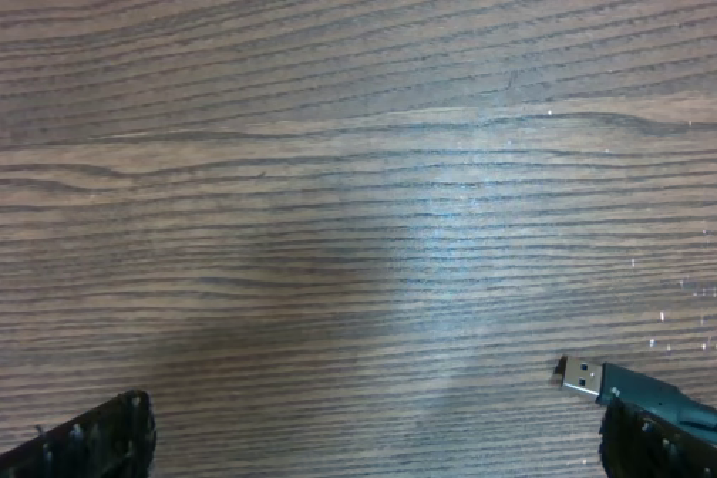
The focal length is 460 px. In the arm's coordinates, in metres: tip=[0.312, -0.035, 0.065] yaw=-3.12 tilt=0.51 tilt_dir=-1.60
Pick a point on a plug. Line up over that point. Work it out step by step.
Plug: at (582, 377)
Spot straight below the gripper: (376, 360)
Gap right in the picture ~ 0.073 m
Gap up in the picture ~ -0.005 m
Picture right, in the arm's axes = (cos(yaw), sin(yaw)) = (cos(-3.12), sin(-3.12)) = (-1.000, -0.022)
Picture up, in the arm's axes = (-sin(yaw), cos(yaw)) = (0.022, -1.000)
Move = gap right * picture right + gap up * picture up = 0.073 * (-1.000, -0.022) + (-0.005) * (0.022, -1.000) = (-0.073, 0.003) m
New position = tip + move = (0.312, -0.035) + (-0.073, 0.003) = (0.239, -0.032) m
Length of the move = sqrt((-0.073)**2 + 0.003**2) = 0.073 m
Lined up before the move (within 0.02 m)? 0.073 >= 0.02, so no
